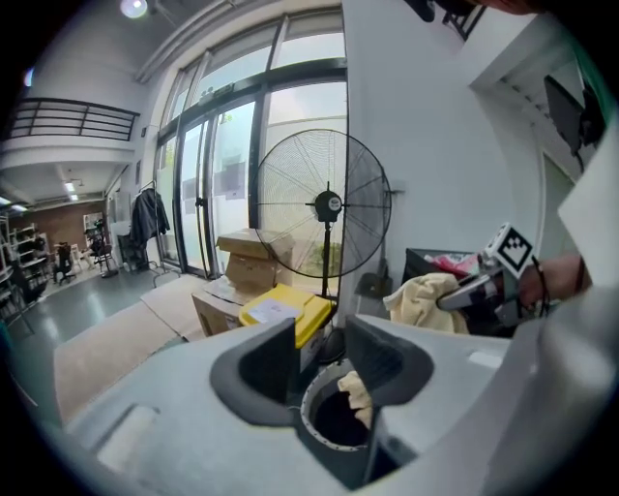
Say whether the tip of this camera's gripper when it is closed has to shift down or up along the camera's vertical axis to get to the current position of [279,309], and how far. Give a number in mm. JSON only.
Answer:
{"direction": "down", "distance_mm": 256}

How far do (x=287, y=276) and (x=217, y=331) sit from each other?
67.5 cm

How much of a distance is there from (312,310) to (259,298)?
296 mm

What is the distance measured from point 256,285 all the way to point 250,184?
1041 millimetres

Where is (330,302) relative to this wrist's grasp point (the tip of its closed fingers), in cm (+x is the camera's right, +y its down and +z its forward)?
(6.9, 25.5, 63.8)

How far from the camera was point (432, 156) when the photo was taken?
30.85 inches

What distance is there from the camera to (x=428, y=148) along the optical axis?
776 mm

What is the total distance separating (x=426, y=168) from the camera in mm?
819

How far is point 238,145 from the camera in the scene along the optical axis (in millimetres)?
1371

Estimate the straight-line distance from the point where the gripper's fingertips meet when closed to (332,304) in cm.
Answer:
68.9

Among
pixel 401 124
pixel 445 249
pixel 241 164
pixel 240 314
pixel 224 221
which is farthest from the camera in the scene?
pixel 224 221

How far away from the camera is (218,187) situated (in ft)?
5.060

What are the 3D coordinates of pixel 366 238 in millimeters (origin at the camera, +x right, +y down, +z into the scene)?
(357, -45, 1008)

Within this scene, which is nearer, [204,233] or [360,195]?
[360,195]

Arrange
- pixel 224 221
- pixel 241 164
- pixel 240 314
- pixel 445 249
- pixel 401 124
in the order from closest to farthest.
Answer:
pixel 240 314, pixel 401 124, pixel 445 249, pixel 241 164, pixel 224 221

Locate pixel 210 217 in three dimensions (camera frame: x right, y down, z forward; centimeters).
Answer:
(-134.4, -35.2, 160.7)

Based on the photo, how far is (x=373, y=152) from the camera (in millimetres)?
877

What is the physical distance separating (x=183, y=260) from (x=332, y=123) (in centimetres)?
282.7

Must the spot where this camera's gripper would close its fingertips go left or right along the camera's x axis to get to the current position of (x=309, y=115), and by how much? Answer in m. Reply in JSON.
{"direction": "left", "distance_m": 0.068}

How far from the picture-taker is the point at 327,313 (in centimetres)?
70.1

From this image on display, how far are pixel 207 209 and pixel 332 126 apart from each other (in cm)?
173.4

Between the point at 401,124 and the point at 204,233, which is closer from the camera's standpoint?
the point at 401,124

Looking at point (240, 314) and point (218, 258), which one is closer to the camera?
point (240, 314)

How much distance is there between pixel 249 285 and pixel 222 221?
3.634ft

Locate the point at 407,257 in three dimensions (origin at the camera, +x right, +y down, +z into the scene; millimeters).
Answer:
(510, 68, 735)

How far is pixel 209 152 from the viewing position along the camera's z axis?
1.426 metres

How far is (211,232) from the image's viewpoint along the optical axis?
5.407ft
